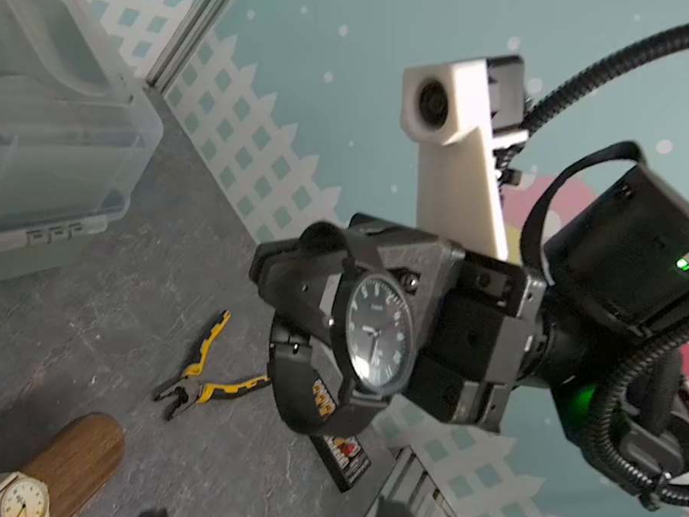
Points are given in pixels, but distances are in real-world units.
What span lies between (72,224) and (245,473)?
31.7cm

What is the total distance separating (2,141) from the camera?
1.013 ft

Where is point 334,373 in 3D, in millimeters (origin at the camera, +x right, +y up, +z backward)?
(-5, -37, -181)

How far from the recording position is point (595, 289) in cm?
27.7

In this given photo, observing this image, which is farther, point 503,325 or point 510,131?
point 510,131

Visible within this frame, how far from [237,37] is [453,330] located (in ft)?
2.47

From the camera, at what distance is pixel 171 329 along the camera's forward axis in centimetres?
59.5

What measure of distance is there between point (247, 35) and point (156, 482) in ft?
2.14

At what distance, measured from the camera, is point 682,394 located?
30.8 cm

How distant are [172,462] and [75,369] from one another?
5.18 inches

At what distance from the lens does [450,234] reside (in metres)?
0.25

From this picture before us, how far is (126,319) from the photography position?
551mm

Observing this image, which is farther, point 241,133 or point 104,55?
point 241,133

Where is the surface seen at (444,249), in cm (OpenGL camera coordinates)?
(3.9, 0.4, -22.0)

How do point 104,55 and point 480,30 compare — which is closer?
point 104,55

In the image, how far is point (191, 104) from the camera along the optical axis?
2.933ft

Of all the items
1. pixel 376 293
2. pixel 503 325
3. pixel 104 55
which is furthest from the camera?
pixel 104 55

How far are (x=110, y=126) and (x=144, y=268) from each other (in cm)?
26.1

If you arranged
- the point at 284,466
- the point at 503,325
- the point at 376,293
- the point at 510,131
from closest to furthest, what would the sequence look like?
the point at 376,293
the point at 503,325
the point at 510,131
the point at 284,466

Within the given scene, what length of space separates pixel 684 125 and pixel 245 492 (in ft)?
2.00

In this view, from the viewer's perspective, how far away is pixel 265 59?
2.693ft

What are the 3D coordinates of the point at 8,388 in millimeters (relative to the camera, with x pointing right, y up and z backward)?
(-299, -108, -416)

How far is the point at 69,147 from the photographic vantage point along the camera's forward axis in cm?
36.1
